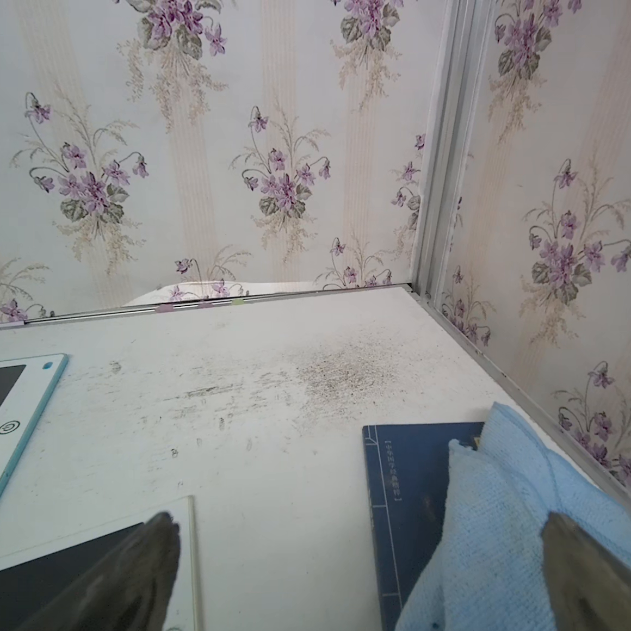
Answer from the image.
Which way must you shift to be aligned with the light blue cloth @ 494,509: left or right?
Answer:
I'd say right.
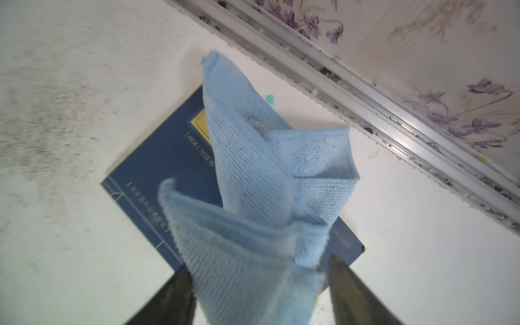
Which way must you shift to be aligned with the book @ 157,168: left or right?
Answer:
I'd say left.
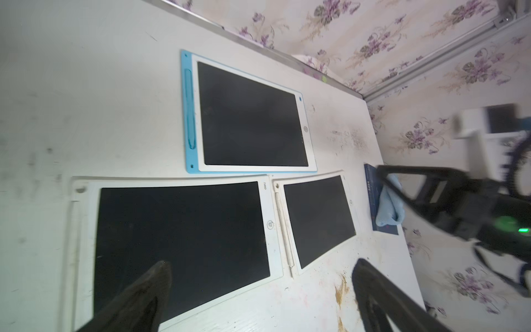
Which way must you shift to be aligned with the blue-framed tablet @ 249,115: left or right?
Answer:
I'd say left.
